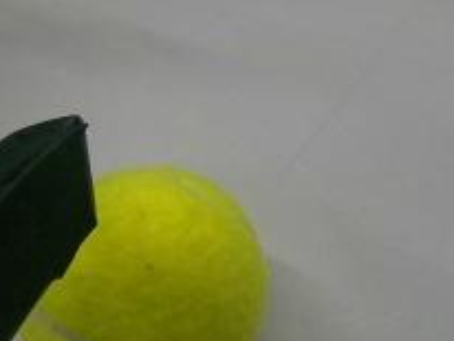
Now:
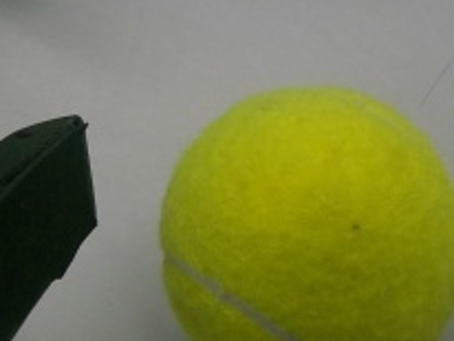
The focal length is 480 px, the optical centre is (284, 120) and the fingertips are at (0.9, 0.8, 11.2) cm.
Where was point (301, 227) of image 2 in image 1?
[108, 269]
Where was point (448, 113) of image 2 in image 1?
[301, 183]
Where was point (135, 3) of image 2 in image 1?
[39, 96]
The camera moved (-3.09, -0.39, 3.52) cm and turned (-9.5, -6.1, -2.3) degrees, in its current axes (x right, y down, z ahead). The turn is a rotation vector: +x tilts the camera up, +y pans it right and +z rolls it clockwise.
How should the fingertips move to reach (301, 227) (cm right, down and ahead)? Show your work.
Match in image 1: (108, 269)
Lens distortion: small
Corrected for the turn = (108, 269) rotated by (9.5, 6.1, 2.3) degrees = (165, 176)
Parallax in x = 165 - 301 = -136 px
Pixels from centre = 165 - 284 = -119 px
Depth = (focal length * move right - pixels from centre * move ahead) / parallax = (480 * (-3.09) - (-119) * 3.52) / (-136) = (-1483.2 - (-418.88)) / (-136) = -1064.32 / (-136) = 7.8 cm
Right of the camera = (x - centre x) * depth / focal length = (301 - 284) * 7.8 / 480 = 0.3 cm
Down from the camera = (y - centre y) * depth / focal length = (227 - 120) * 7.8 / 480 = 1.7 cm
From the fingertips = (right, down, depth) - fingertips = (0.3, 1.7, 7.8) - (0.9, 0.8, 11.2) = (-0.6, 0.9, -3.4) cm
Between the fingers? maybe
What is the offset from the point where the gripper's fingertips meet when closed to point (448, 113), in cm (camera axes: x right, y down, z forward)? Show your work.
Match in image 1: (301, 183)
Lens distortion: small
Corrected for the turn = (301, 183) rotated by (9.5, 6.1, 2.3) degrees = (351, 105)
Parallax in x = 351 - 448 = -97 px
Pixels from centre = 351 - 284 = 67 px
Depth = (focal length * move right - pixels from centre * move ahead) / parallax = (480 * (-3.09) - 67 * 3.52) / (-97) = (-1483.2 - 235.84) / (-97) = -1719.04 / (-97) = 17.7 cm
Right of the camera = (x - centre x) * depth / focal length = (448 - 284) * 17.7 / 480 = 6.0 cm
Down from the camera = (y - centre y) * depth / focal length = (113 - 120) * 17.7 / 480 = -0.3 cm
From the fingertips = (right, down, depth) - fingertips = (6.0, -0.3, 17.7) - (0.9, 0.8, 11.2) = (5.1, -1.1, 6.5) cm
Between the fingers? no
